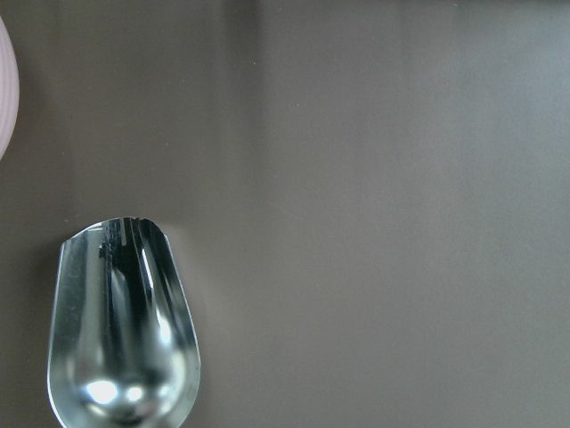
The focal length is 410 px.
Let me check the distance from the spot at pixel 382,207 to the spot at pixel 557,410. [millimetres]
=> 216 millimetres
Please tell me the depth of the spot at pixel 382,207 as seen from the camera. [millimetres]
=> 300 millimetres
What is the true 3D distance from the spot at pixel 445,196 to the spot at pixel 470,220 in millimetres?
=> 26 millimetres
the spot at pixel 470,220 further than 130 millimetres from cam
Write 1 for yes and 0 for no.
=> 1
